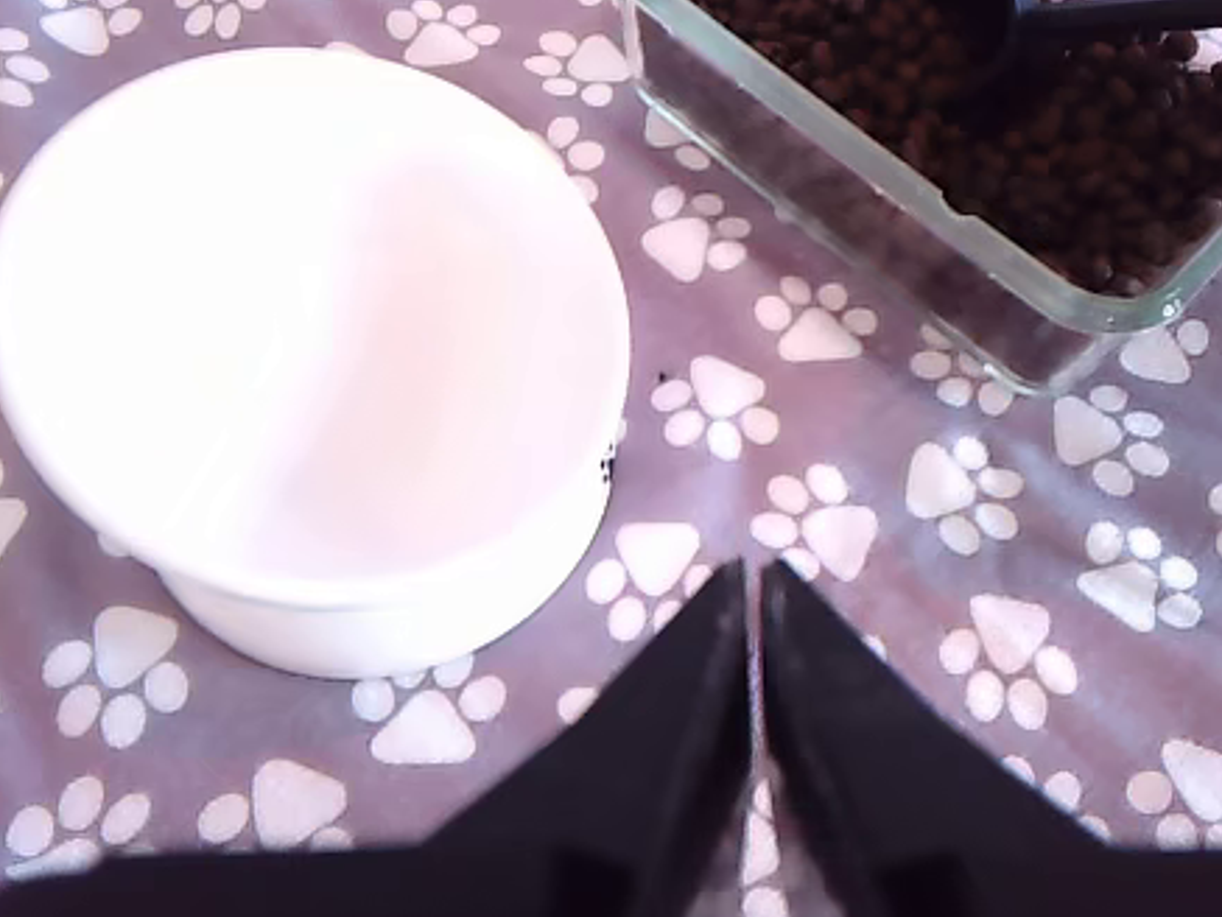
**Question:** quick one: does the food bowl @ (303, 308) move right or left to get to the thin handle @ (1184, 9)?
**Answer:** right

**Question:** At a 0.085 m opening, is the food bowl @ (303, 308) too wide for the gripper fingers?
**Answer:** yes

